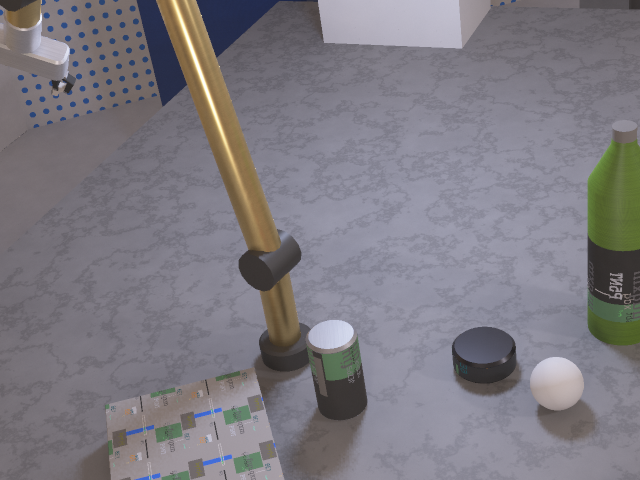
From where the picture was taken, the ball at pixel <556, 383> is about 1.30 meters away.
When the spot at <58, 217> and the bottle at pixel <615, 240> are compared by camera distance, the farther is the spot at <58, 217>.
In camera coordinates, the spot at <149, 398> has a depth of 1.39 meters.
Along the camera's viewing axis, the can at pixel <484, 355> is 1.40 meters out.
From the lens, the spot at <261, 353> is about 1.49 meters away.
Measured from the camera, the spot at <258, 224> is 1.37 meters away.
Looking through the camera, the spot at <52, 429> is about 1.45 meters away.
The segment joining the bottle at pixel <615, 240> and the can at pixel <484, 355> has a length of 0.23 meters.
